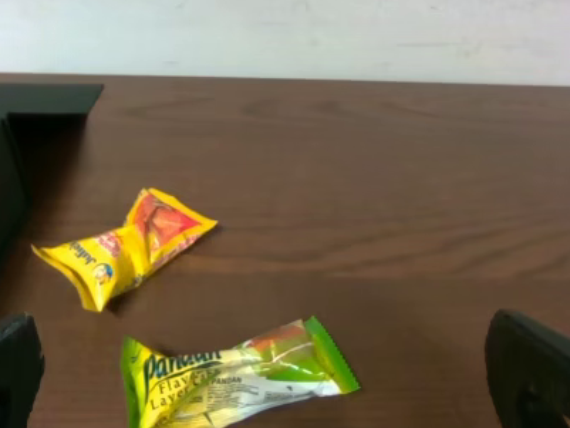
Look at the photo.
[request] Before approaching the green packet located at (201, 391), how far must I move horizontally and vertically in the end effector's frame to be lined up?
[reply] Left 2.8 cm, then down 12.3 cm
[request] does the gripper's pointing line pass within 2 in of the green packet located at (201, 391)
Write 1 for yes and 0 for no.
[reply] 0
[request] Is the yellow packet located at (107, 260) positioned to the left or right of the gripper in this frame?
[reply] Left
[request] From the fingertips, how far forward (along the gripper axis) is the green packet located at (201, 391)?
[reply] Approx. 9.4 cm
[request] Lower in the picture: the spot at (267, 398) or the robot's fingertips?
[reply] The spot at (267, 398)
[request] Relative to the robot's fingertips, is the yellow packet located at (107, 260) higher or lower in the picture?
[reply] Higher
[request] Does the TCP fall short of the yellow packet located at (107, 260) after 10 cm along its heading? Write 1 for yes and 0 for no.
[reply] 1
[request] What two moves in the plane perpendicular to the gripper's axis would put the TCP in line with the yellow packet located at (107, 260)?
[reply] Left 9.4 cm, then down 9.6 cm
